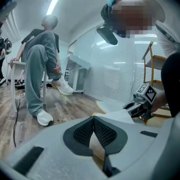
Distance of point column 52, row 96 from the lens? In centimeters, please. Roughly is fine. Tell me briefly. Measured from the camera, point column 52, row 96 is 80 cm away.
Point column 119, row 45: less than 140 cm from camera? Yep
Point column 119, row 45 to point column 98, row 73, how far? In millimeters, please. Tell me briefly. The distance from point column 119, row 45 to point column 98, row 73 is 715 mm.
